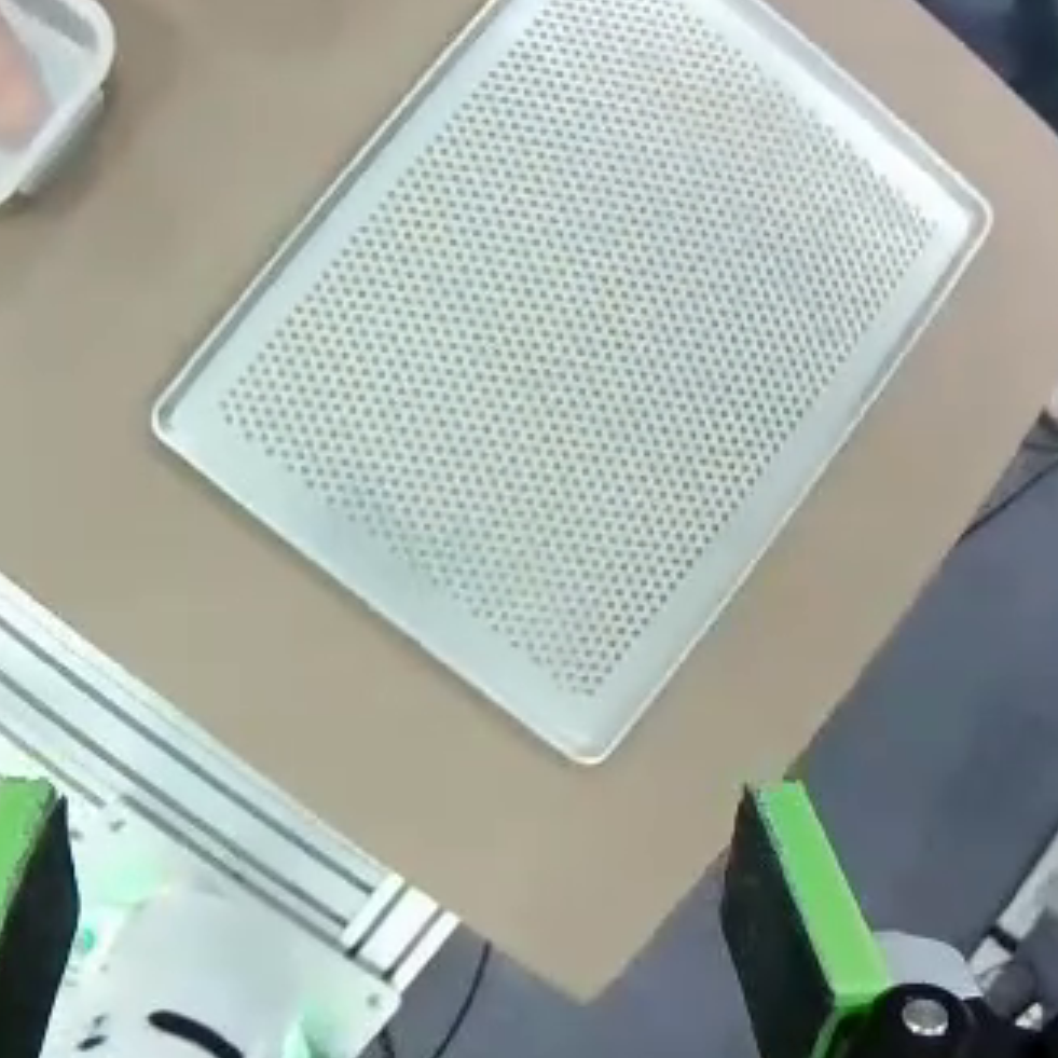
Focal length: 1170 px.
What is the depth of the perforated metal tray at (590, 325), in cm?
64.7
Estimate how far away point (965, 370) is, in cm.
63.7
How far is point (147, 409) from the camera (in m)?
0.621
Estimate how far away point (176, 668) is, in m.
0.622
